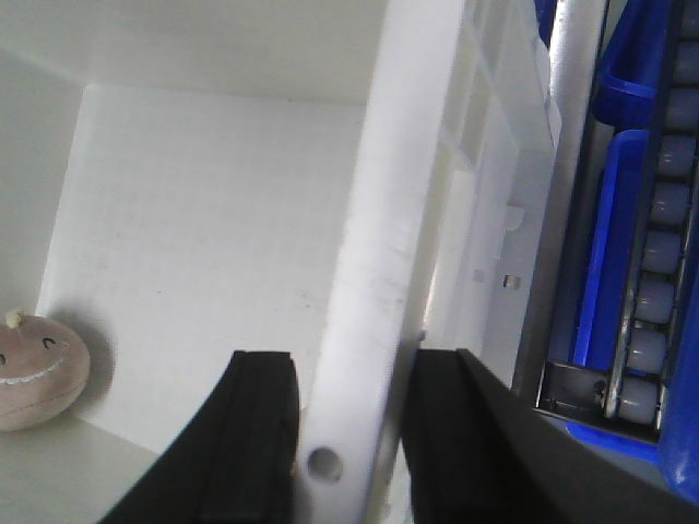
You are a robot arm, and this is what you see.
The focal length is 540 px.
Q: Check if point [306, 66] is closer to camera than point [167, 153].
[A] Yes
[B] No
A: [A] Yes
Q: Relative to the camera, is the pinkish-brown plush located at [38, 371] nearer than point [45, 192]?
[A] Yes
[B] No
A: [A] Yes
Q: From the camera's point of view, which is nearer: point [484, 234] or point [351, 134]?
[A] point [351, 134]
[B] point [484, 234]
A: [B] point [484, 234]
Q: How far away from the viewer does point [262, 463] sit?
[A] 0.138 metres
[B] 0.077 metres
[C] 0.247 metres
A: [B] 0.077 metres
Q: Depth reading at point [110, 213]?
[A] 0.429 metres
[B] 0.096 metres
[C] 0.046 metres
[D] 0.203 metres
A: [A] 0.429 metres
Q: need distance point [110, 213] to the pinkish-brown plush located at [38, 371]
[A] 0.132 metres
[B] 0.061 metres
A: [A] 0.132 metres
